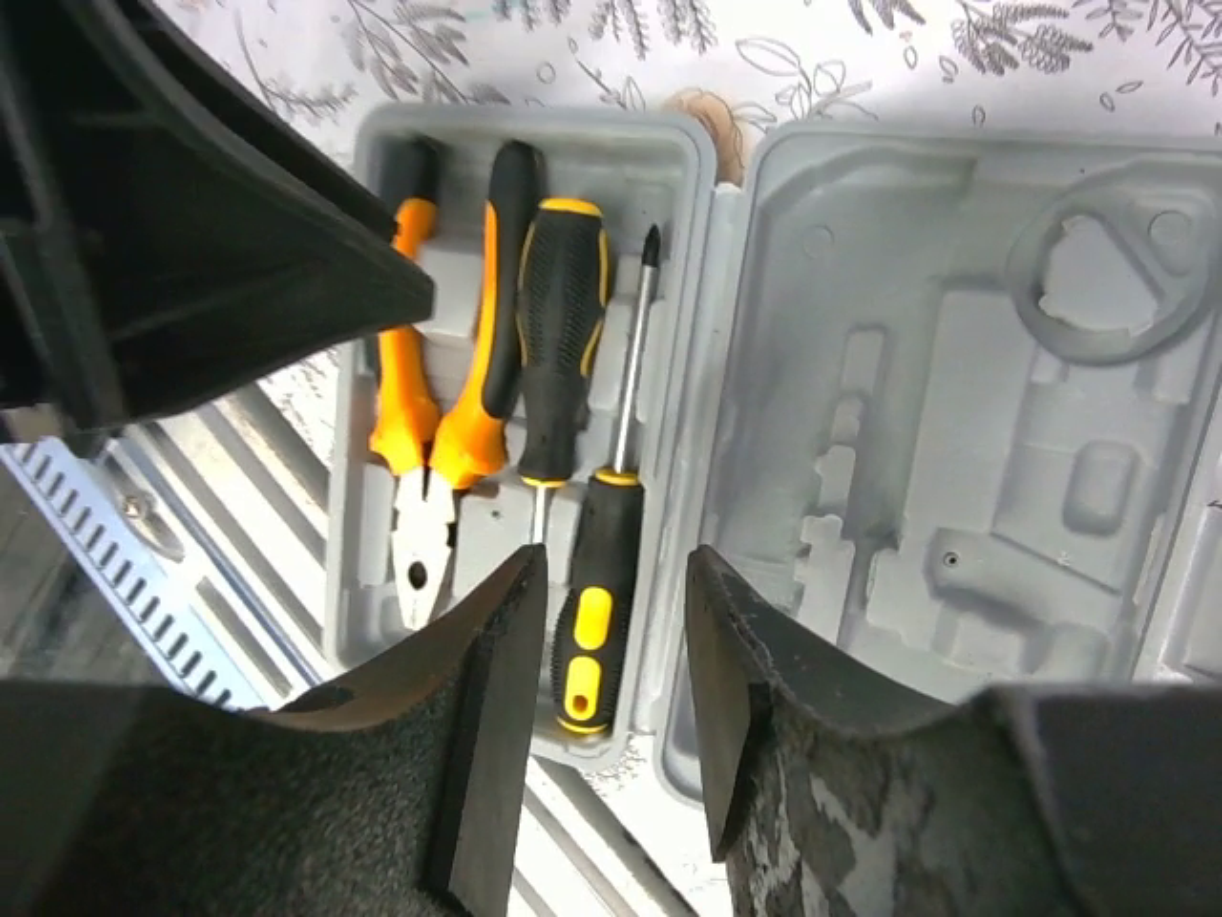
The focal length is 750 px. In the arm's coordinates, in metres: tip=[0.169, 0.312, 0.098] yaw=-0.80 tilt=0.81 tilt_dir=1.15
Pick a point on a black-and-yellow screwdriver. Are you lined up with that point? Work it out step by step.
Black-and-yellow screwdriver: pixel (592, 629)
Where the gripper would land, going straight down: (706, 500)
Gap right in the image ~ -0.034 m
Gap up in the image ~ -0.041 m
Image right, in the arm's axes = (cos(yaw), sin(yaw)) = (cos(-0.80), sin(-0.80)) = (0.697, -0.717)
Image up, in the arm's axes = (-sin(yaw), cos(yaw)) = (0.717, 0.697)
Move = gap right * image right + gap up * image up = -0.034 * (0.697, -0.717) + (-0.041) * (0.717, 0.697) = (-0.053, -0.004) m
Goal = tip + move = (0.169, 0.312) + (-0.053, -0.004) = (0.116, 0.308) m
Length of the move = sqrt((-0.053)**2 + (-0.004)**2) = 0.053 m
Lined up (within 0.02 m)? 0.053 >= 0.02, so no
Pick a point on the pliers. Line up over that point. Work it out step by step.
Pliers: pixel (434, 453)
Where the gripper would land, going straight down: (706, 500)
Gap right in the image ~ -0.091 m
Gap up in the image ~ 0.010 m
Image right, in the arm's axes = (cos(yaw), sin(yaw)) = (cos(-0.80), sin(-0.80)) = (0.697, -0.717)
Image up, in the arm's axes = (-sin(yaw), cos(yaw)) = (0.717, 0.697)
Move = gap right * image right + gap up * image up = -0.091 * (0.697, -0.717) + 0.010 * (0.717, 0.697) = (-0.056, 0.072) m
Goal = tip + move = (0.169, 0.312) + (-0.056, 0.072) = (0.113, 0.384) m
Length of the move = sqrt((-0.056)**2 + 0.072**2) = 0.091 m
Lined up before the move (within 0.02 m)? 0.091 >= 0.02, so no
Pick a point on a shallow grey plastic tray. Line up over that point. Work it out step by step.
Shallow grey plastic tray: pixel (642, 167)
Where the gripper would land, going straight down: (706, 500)
Gap right in the image ~ -0.025 m
Gap up in the image ~ 0.098 m
Image right, in the arm's axes = (cos(yaw), sin(yaw)) = (cos(-0.80), sin(-0.80)) = (0.697, -0.717)
Image up, in the arm's axes = (-sin(yaw), cos(yaw)) = (0.717, 0.697)
Move = gap right * image right + gap up * image up = -0.025 * (0.697, -0.717) + 0.098 * (0.717, 0.697) = (0.053, 0.086) m
Goal = tip + move = (0.169, 0.312) + (0.053, 0.086) = (0.222, 0.398) m
Length of the move = sqrt(0.053**2 + 0.086**2) = 0.101 m
Lined up before the move (within 0.02 m)? 0.101 >= 0.02, so no
